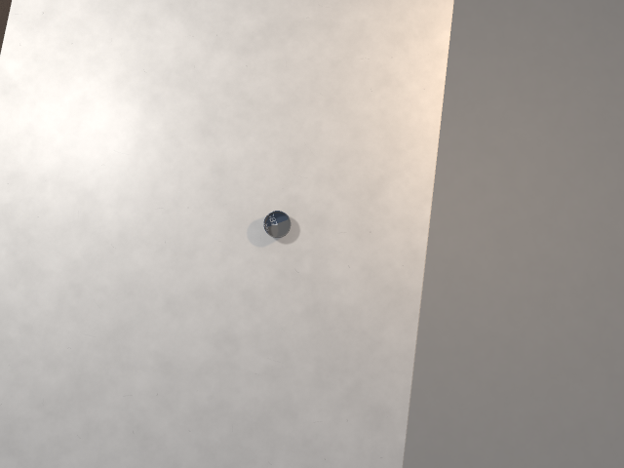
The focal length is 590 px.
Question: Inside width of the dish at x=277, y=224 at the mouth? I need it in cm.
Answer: 5

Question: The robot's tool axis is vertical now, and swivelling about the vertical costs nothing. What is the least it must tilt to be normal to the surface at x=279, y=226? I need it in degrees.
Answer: 0

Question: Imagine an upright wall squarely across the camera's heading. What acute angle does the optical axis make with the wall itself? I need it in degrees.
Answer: 8

